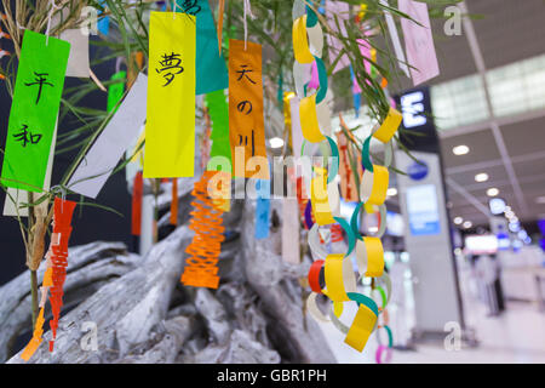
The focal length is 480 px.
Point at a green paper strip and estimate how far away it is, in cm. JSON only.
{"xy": [219, 125], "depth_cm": 80.7}
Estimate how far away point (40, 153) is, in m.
0.572
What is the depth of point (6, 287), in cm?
99.7
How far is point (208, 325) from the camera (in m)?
1.144
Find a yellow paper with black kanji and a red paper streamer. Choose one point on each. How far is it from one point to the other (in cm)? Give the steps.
Yellow paper with black kanji: at (171, 97), depth ~ 56.2 cm
Red paper streamer: at (59, 258), depth ~ 61.0 cm
Offset across the image ~ 24.8 cm
Depth offset = 61.0 - 56.2 = 4.8 cm
Distance = sqrt(offset across the image**2 + depth offset**2) = sqrt(24.8**2 + 4.8**2) = 25.3 cm
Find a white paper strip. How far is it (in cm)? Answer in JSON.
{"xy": [112, 142], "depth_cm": 59.8}
